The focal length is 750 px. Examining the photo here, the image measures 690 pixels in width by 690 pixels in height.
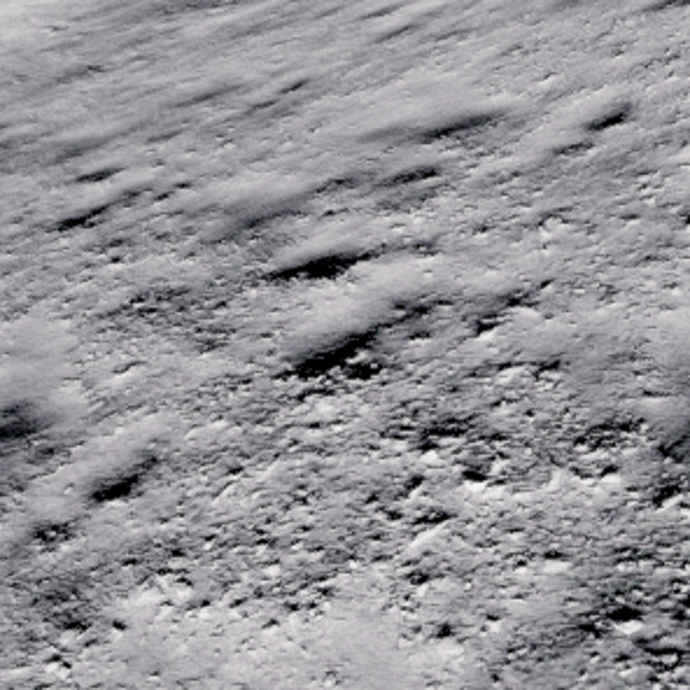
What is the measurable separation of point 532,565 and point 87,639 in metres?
1.92

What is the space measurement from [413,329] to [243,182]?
10.4ft

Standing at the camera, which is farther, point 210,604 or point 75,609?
point 75,609

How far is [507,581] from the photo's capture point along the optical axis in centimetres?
273

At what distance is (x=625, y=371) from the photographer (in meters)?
3.42

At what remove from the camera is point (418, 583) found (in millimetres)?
2848

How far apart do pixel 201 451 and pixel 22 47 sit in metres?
14.2

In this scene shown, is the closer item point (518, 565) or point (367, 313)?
point (518, 565)

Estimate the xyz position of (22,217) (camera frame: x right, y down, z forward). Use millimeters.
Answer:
(-3283, -1250, 7844)

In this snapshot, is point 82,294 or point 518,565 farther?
point 82,294

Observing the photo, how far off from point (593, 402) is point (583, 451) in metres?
0.30

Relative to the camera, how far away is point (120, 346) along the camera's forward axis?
510 centimetres

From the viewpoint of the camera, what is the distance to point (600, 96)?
226 inches

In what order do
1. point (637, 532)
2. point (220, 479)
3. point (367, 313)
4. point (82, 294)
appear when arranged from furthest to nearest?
point (82, 294) → point (367, 313) → point (220, 479) → point (637, 532)

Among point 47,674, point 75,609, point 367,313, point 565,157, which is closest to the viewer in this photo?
point 47,674

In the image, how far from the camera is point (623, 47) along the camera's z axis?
6249 millimetres

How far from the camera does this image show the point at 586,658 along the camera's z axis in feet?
7.82

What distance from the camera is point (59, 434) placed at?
4.48 meters

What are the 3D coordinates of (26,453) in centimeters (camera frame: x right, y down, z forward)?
(-188, 66, 443)

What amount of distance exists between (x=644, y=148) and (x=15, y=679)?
4.71 metres

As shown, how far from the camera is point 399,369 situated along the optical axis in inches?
156

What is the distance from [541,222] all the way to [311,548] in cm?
261

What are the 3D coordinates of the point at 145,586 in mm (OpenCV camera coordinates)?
(-892, 1098, 3288)
